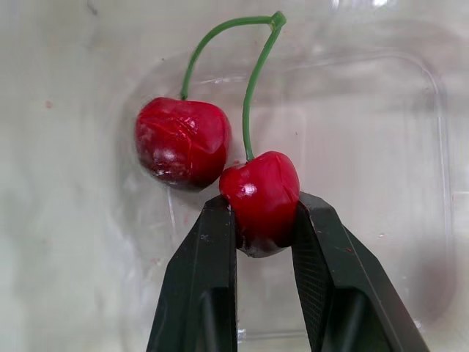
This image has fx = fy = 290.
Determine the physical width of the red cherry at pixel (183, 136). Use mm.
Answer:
about 28mm
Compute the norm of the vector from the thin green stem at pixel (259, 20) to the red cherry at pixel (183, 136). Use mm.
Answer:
about 47mm
